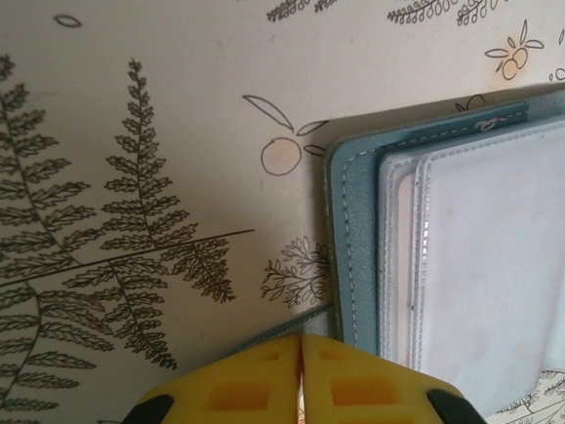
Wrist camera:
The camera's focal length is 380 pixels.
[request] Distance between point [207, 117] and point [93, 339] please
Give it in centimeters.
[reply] approximately 4.8 centimeters
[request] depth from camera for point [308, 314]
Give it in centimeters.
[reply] approximately 9.2 centimeters
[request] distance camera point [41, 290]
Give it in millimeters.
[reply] approximately 67 millimeters
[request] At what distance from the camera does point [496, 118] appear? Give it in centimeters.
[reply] approximately 8.9 centimeters
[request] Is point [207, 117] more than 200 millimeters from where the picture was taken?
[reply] no
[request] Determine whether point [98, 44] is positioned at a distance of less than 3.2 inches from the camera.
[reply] yes
